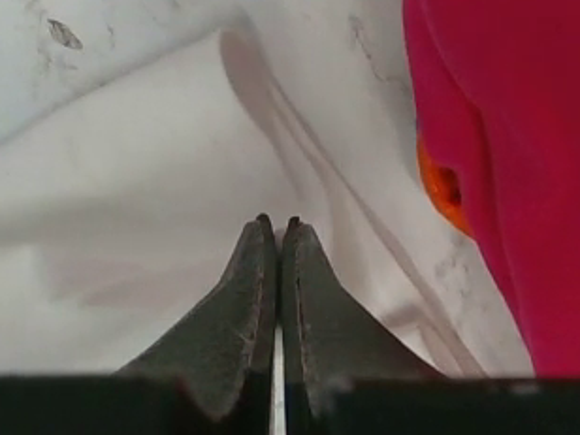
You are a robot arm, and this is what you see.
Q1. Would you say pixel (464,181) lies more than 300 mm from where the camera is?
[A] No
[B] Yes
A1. A

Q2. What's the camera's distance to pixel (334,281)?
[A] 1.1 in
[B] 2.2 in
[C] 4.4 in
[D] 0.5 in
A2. C

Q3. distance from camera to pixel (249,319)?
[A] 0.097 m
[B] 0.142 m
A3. A

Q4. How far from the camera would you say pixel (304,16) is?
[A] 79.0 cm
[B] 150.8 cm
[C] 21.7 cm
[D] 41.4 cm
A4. C

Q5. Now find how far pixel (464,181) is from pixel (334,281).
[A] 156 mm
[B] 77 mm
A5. B

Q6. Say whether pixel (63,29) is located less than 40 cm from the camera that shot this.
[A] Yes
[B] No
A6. A

